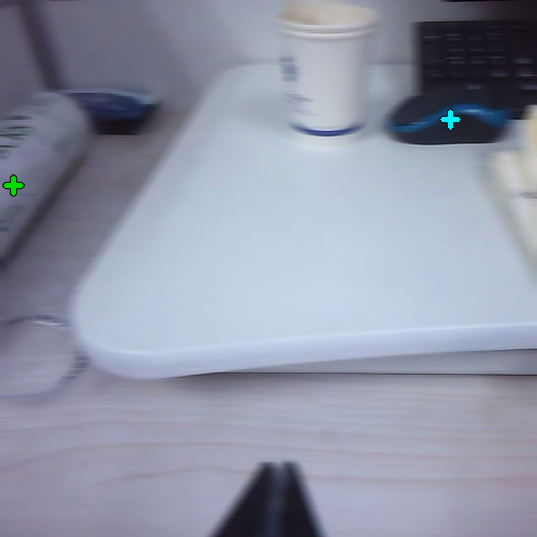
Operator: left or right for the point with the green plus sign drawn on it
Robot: I'm going with left.
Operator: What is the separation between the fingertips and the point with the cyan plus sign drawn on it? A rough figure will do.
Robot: Close to 35 cm.
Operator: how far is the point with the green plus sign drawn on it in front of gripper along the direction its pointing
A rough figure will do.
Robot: It's 29 cm.
